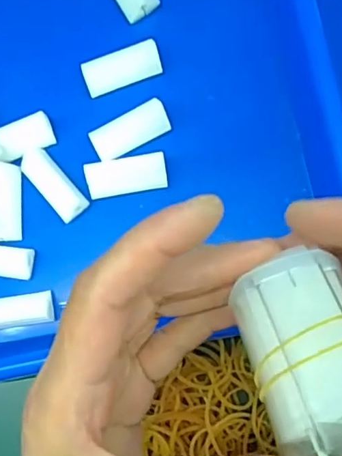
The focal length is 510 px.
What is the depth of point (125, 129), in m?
0.294
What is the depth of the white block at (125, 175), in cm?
29.6
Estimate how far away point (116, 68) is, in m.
0.297
